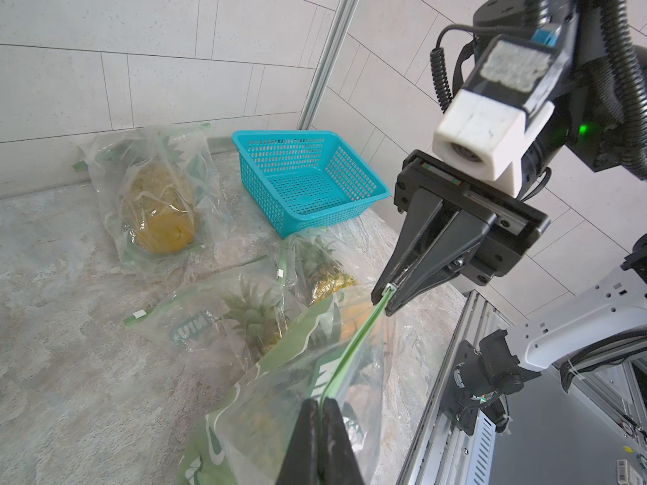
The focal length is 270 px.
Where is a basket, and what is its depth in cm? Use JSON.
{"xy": [307, 179], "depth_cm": 77.6}
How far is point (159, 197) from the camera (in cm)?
38.3
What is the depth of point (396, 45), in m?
0.673
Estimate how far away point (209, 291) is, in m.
0.455
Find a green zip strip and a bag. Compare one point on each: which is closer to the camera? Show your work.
Green zip strip: pixel (332, 389), depth ~ 9.8 cm
Bag: pixel (151, 169), depth ~ 39.9 cm
Comparison: 9.8 < 39.9
Closer: green zip strip
